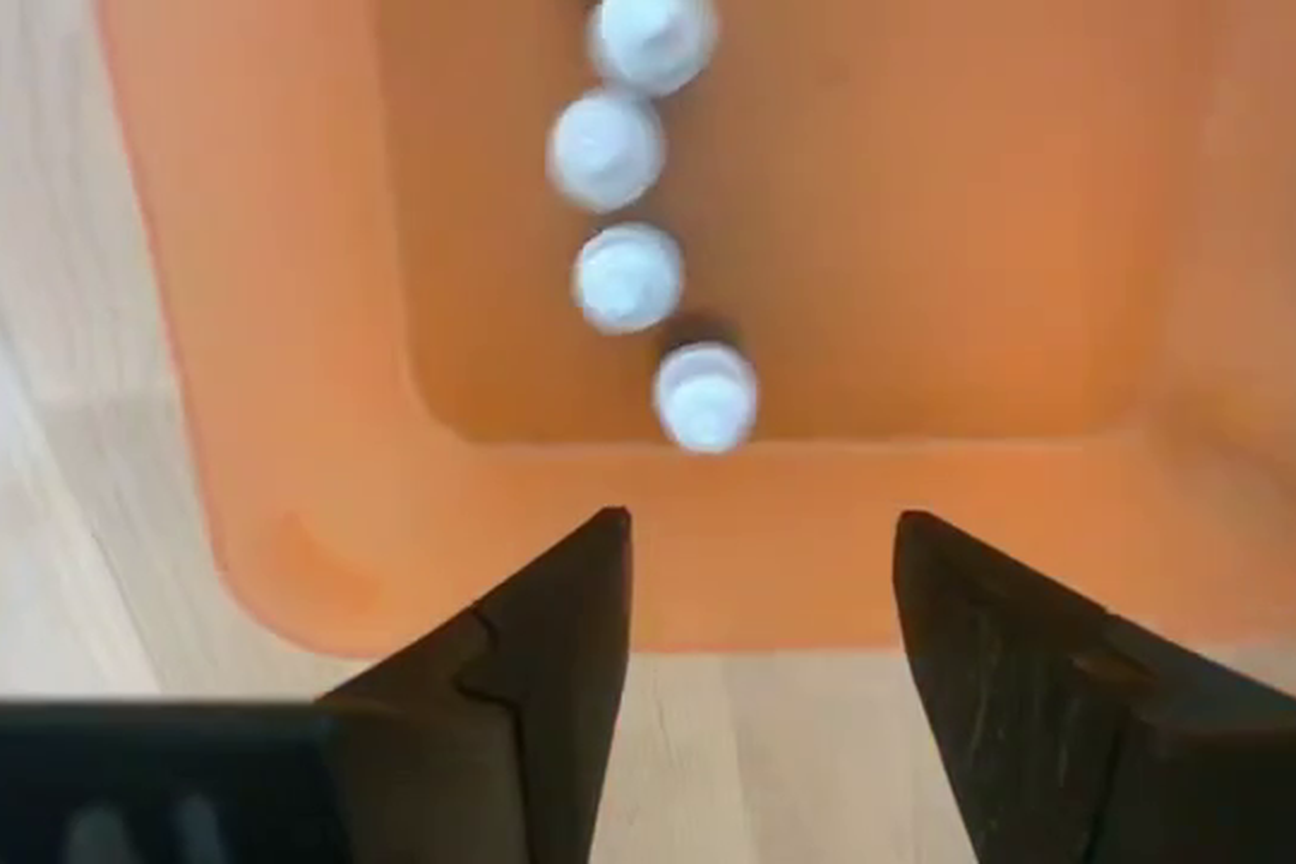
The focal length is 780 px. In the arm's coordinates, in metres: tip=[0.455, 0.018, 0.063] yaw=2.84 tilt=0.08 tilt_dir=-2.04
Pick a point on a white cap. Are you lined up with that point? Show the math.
White cap: at (706, 380)
Where the gripper would land: (739, 423)
Error right in the image ≈ -0.008 m
Error up in the image ≈ 0.018 m
Image right, in the arm's axes = (cos(yaw), sin(yaw)) = (cos(2.84), sin(2.84)) = (-0.955, 0.297)
Image up, in the arm's axes = (-sin(yaw), cos(yaw)) = (-0.297, -0.955)
Move = error right × image right + error up × image up = -0.008 × (-0.955, 0.297) + 0.018 × (-0.297, -0.955) = (0.002, -0.020) m
Target = tip + move = (0.455, 0.018) + (0.002, -0.020) = (0.457, -0.002) m
Length of the move = √(0.002² + (-0.020)²) = 0.02010 m
Lined up (within 0.02 m)? 0.02010 ≥ 0.02, so no
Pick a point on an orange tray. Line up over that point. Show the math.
Orange tray: at (1069, 265)
Where the gripper would land: (739, 423)
Error right in the image ≈ 0.073 m
Error up in the image ≈ 0.036 m
Image right, in the arm's axes = (cos(yaw), sin(yaw)) = (cos(2.84), sin(2.84)) = (-0.955, 0.297)
Image up, in the arm's axes = (-sin(yaw), cos(yaw)) = (-0.297, -0.955)
Move = error right × image right + error up × image up = 0.073 × (-0.955, 0.297) + 0.036 × (-0.297, -0.955) = (-0.080, -0.013) m
Target = tip + move = (0.455, 0.018) + (-0.080, -0.013) = (0.375, 0.005) m
Length of the move = √((-0.080)² + (-0.013)²) = 0.081 m
Lined up already (within 0.02 m)? 0.081 ≥ 0.02, so no
